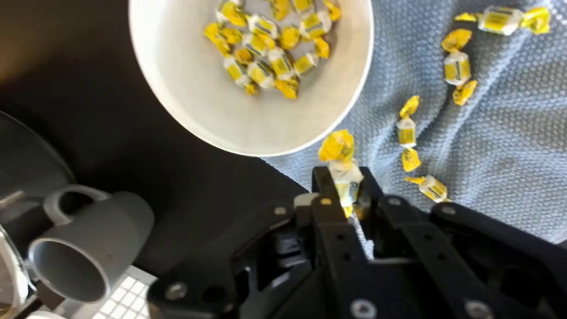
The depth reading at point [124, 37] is 12 inches.
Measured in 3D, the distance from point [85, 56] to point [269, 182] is 9 inches.
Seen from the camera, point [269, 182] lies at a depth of 14 inches.
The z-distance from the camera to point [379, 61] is 10 inches.
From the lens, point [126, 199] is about 15 inches away.
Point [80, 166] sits 16 inches from the camera.
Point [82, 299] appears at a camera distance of 14 inches.
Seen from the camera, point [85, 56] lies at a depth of 13 inches.
